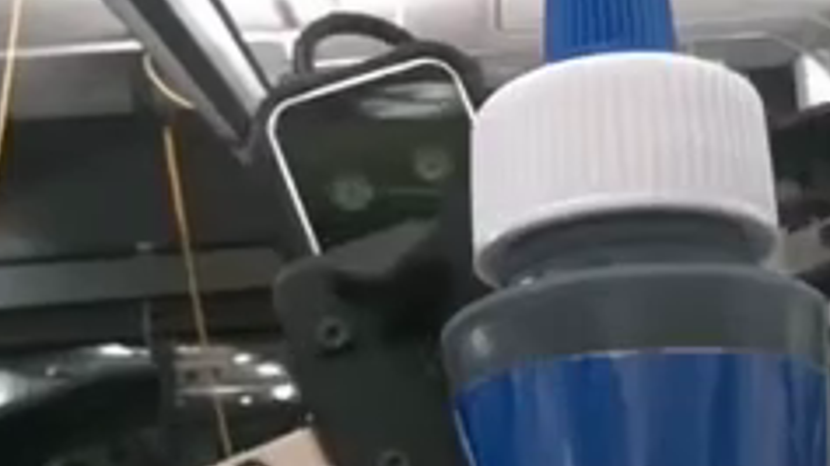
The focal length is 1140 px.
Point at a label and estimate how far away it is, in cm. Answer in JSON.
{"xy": [649, 457], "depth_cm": 8.6}
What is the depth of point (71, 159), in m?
4.840
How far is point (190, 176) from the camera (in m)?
4.850
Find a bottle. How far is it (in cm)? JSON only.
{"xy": [635, 355], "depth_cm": 8.7}
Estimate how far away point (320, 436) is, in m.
0.186
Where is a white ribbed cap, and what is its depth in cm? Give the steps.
Position in the image: (618, 134)
Edges: (475, 172), (768, 146)
Apparent size = √((768 - 475)² + (172 - 146)²) = 294 px
True size ≈ 2.5 cm
Distance = focal length · true size / apparent size = 1140 · 2.5 / 294 = 9.7 cm
